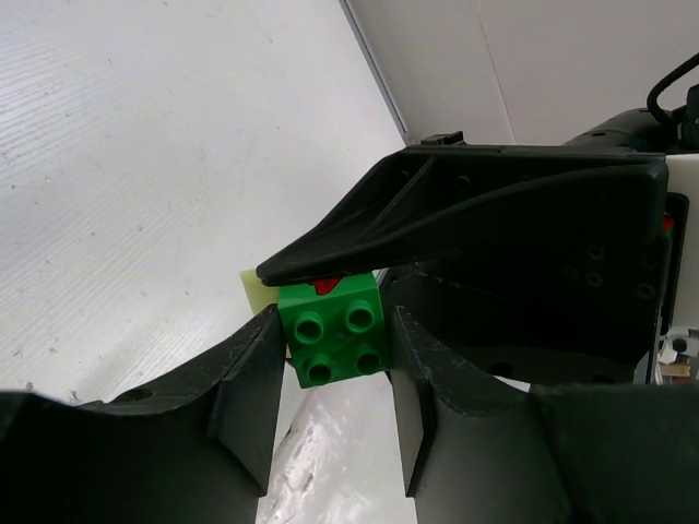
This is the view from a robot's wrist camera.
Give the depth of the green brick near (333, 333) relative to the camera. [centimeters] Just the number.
13.5

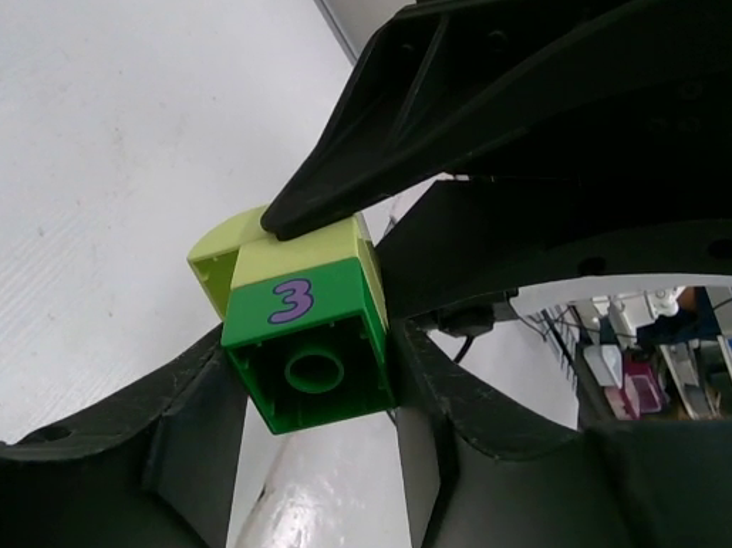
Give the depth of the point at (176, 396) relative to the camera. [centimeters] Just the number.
9.1

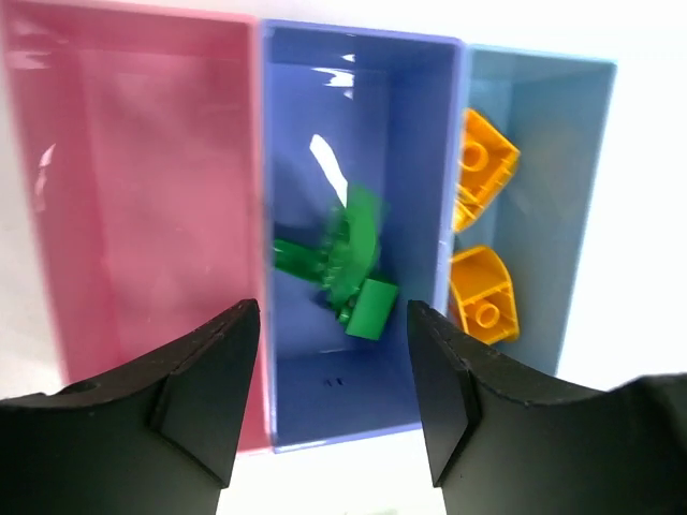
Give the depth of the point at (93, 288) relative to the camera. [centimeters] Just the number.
18.5

